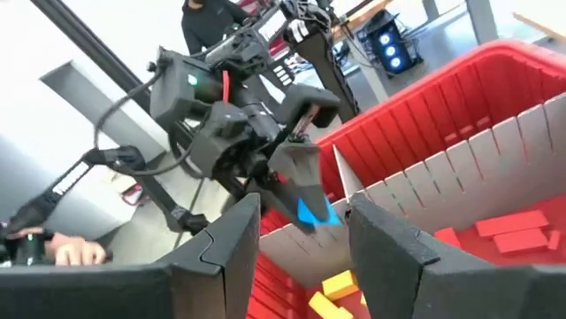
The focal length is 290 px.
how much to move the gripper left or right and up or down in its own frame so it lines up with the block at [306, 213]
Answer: Go 0.01 m to the right and 0.09 m down.
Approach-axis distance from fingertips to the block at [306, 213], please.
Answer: Close to 0.15 m.
